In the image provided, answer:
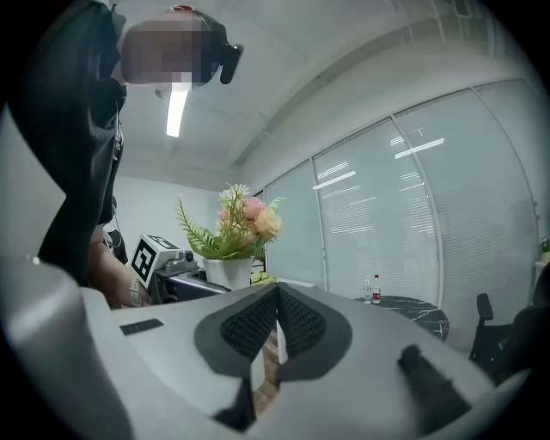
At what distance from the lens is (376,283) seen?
32.36 inches

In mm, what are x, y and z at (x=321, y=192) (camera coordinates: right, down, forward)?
(558, -321, 1519)

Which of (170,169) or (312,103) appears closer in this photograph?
(312,103)

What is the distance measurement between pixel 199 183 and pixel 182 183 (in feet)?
1.331

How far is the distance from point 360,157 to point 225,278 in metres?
1.597

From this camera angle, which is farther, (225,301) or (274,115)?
(274,115)

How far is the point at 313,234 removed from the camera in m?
1.560

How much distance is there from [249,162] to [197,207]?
5.498 feet

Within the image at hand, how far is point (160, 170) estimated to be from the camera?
2319mm

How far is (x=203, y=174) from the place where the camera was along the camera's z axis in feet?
9.460

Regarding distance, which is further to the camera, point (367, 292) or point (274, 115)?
point (274, 115)

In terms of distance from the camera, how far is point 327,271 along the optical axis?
4.450ft

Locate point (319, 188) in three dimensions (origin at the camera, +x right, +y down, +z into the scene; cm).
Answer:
(53.8, -38.2, 155.2)

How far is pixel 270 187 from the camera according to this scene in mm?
2316

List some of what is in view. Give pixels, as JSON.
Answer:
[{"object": "tall windows", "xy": [481, 180]}, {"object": "strip light", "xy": [178, 106]}]

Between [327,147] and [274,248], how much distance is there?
1.661m

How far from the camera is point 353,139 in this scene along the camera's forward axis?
1234mm

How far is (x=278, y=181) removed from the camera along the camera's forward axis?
7.125ft
